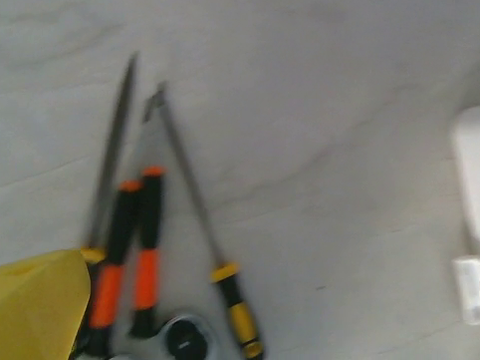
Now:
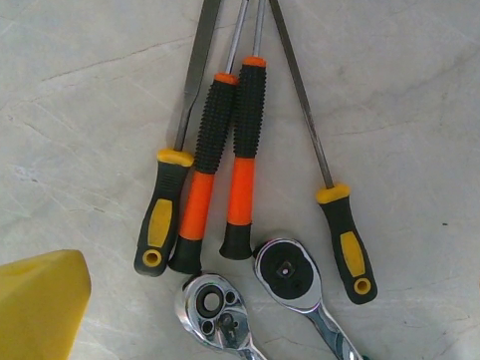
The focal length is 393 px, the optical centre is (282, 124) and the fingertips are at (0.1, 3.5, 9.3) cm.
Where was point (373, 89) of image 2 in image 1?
[254, 183]
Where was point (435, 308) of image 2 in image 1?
out of view
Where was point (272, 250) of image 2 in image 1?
[174, 327]
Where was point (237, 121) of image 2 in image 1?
[139, 221]
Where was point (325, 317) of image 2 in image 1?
out of view
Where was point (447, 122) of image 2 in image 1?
[314, 204]
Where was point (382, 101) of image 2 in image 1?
[261, 192]
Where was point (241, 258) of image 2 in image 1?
[149, 337]
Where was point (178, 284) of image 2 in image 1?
out of view
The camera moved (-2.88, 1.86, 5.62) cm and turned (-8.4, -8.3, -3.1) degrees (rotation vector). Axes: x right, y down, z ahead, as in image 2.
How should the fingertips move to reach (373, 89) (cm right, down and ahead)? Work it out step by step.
Same point in image 1: (254, 183)
Lens distortion: small
With the camera's turn undone = (254, 183) rotated by (8.4, 8.3, 3.1) degrees = (310, 125)
Parallax in x = 310 - 373 = -63 px
Pixels from centre = 310 - 282 = 28 px
Depth = (focal length * move right - pixels from centre * move ahead) / parallax = (393 * (-2.88) - 28 * 5.62) / (-63) = (-1131.84 - 157.36) / (-63) = -1289.2 / (-63) = 20.5 cm
Right of the camera = (x - centre x) * depth / focal length = (373 - 282) * 20.5 / 393 = 4.7 cm
Down from the camera = (y - centre y) * depth / focal length = (89 - 124) * 20.5 / 393 = -1.8 cm
Offset = (right, down, depth) - fingertips = (4.7, -1.8, 20.5) - (0.1, 3.5, 9.3) = (4.6, -5.3, 11.2) cm
If I closed now, would that point be between the fingertips? no
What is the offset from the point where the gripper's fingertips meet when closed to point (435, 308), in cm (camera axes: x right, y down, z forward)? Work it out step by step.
Same point in image 1: out of view, so can't triangulate
Depth by eye: about 21.5 cm
Right of the camera: about 8.5 cm
Down from the camera: about 10.2 cm
Offset = (right, down, depth) - fingertips = (8.5, 10.2, 21.5) - (0.1, 3.5, 9.3) = (8.4, 6.7, 12.2) cm
If I closed now, would that point be between the fingertips? no
